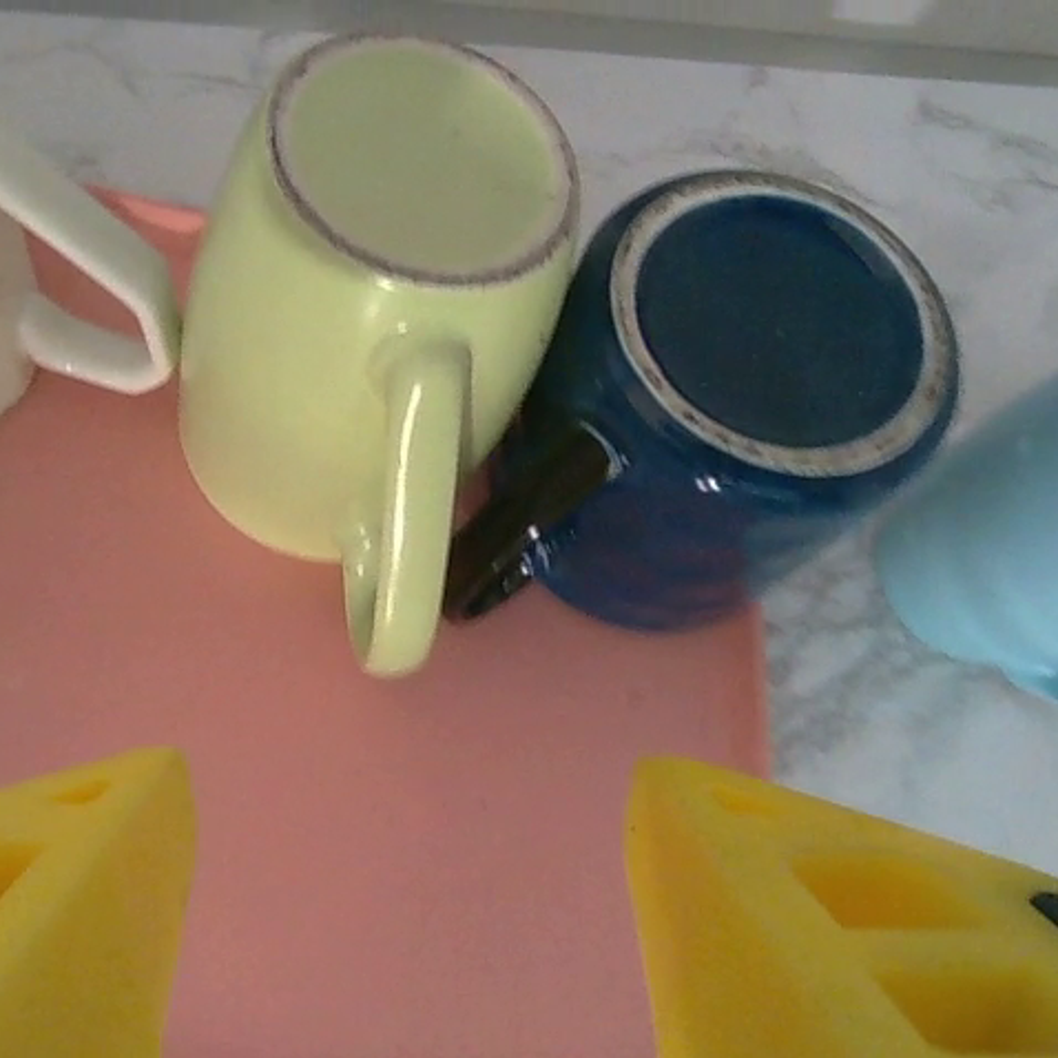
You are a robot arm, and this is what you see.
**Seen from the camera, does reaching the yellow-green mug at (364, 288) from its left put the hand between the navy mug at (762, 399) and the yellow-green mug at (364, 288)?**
no

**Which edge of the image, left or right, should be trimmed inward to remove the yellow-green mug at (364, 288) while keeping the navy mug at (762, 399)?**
left

